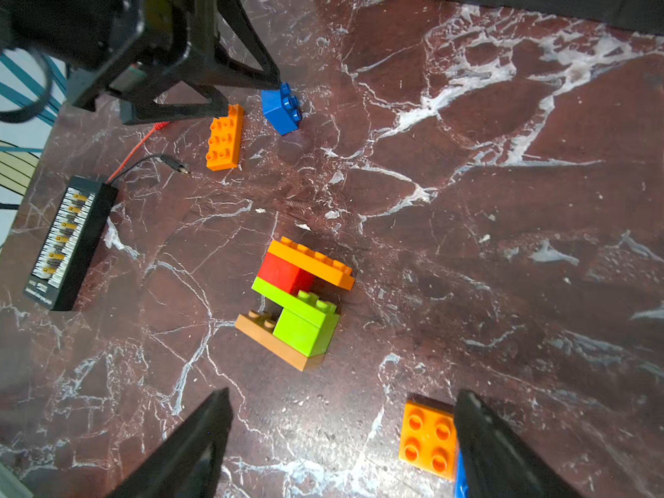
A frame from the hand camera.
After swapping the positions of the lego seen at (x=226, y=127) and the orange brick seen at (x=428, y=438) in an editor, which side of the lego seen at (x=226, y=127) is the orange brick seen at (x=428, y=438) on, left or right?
left
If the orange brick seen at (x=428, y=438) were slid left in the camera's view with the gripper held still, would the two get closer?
yes
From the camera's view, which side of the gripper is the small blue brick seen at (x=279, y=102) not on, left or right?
right
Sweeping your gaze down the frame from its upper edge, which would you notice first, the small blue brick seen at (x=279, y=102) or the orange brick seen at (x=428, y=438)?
the small blue brick
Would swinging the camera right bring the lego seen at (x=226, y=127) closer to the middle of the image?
no
